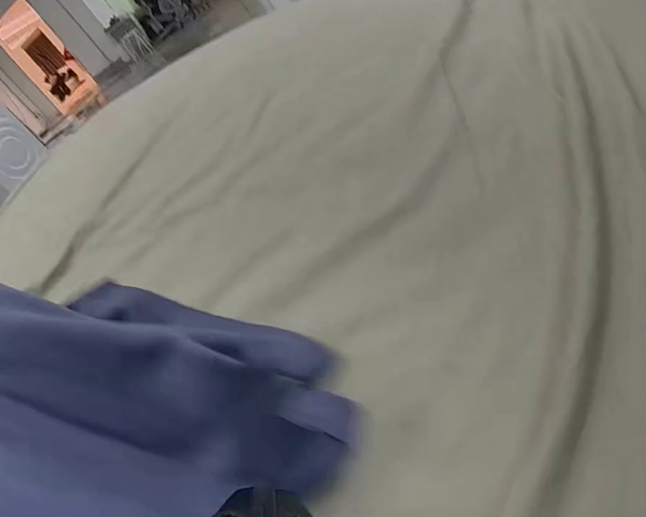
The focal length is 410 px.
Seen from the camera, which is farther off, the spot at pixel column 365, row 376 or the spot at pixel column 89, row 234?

the spot at pixel column 89, row 234

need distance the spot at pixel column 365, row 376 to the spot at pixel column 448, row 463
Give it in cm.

5.5 cm

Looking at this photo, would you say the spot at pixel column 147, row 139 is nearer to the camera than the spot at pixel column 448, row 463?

no

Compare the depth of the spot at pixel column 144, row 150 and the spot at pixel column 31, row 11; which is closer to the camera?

the spot at pixel column 144, row 150

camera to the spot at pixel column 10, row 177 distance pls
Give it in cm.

221.7 cm

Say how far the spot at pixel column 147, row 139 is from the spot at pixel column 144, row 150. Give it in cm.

3.6 cm

